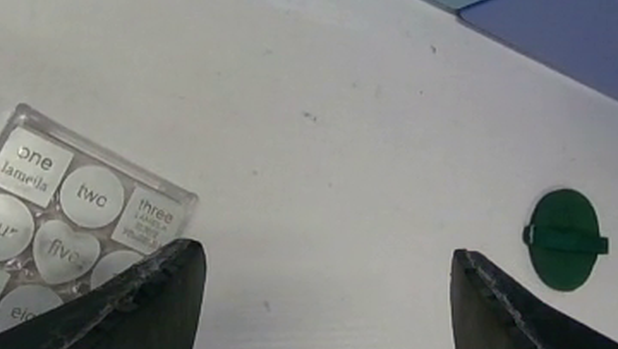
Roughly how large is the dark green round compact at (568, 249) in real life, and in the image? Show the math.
Real size ~ 5.4 cm
Opposite edges: (546, 194), (583, 285)
Size in pixels = sqrt((583 - 546)**2 + (285 - 194)**2) = 98 px
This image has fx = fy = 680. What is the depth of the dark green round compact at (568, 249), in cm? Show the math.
Distance from the camera = focal length * real size / size in pixels = 680 * 5.4 / 98 = 37.5 cm
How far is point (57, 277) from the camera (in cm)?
20.7
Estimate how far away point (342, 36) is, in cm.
28.8
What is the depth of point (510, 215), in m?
0.34
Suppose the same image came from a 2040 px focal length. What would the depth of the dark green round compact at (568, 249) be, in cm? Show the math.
Distance from the camera = focal length * real size / size in pixels = 2040 * 5.4 / 98 = 112.4 cm
